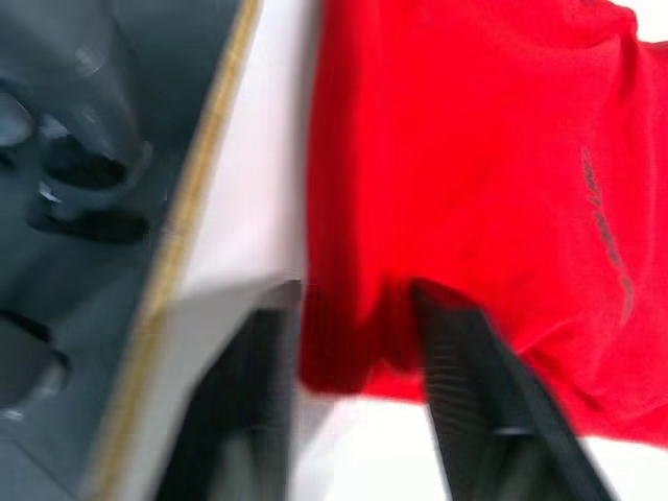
If you measured from the camera, would the surface at (576,122) or the surface at (357,19) be closer?
Answer:
The surface at (357,19)
What's the 3D distance the surface at (249,190) to the surface at (524,207)?
Answer:
8.3 cm
What's the distance to the surface at (212,134) from the camera position?
Answer:
11.8 cm
At what distance from the camera does the surface at (217,123) appear?
Answer:
11.9 cm
Quick one: depth of the surface at (249,190)?
Answer:
11.5 cm
What's the as-the-crow-flies distance from the surface at (217,123) to the surface at (371,275)?
Answer:
6.3 cm
For this image, determine the depth of the surface at (371,275).
Answer:
9.9 cm
Range to the surface at (524,207)?
Answer:
12.6 cm
